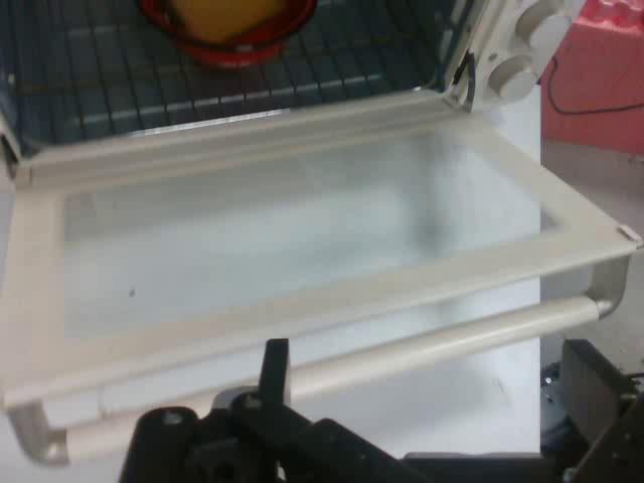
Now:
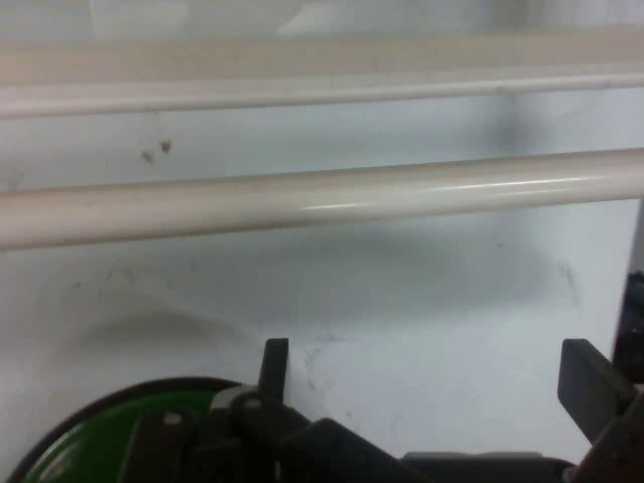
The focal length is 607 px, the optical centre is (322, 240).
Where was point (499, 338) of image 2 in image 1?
[468, 442]
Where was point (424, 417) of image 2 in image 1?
out of view
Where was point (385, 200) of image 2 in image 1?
[376, 372]
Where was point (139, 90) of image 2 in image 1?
[227, 339]
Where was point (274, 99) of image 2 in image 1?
[304, 330]
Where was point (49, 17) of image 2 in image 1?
[110, 261]
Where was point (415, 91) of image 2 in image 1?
[382, 311]
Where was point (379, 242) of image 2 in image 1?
[371, 384]
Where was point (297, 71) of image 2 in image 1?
[313, 310]
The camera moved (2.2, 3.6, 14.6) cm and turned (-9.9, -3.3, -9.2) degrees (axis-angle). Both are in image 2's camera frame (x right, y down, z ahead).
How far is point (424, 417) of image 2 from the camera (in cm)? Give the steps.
Same point in image 1: out of view, so can't triangulate
Estimated depth: about 32.3 cm
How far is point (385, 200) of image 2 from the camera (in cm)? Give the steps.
Same point in image 1: (376, 372)
Lens distortion: small
With the camera's turn undone = (376, 372) rotated by (9.9, 3.3, 9.2) degrees = (397, 276)
Parallax in y = 276 - 200 = 76 px
Pixels from centre = 276 - 240 = 36 px
Depth = (focal length * move down - pixels from centre * move ahead) / parallax = (607 * 3.6 - 36 * 14.6) / 76 = (2185.2 - 525.6) / 76 = 1659.6 / 76 = 21.8 cm
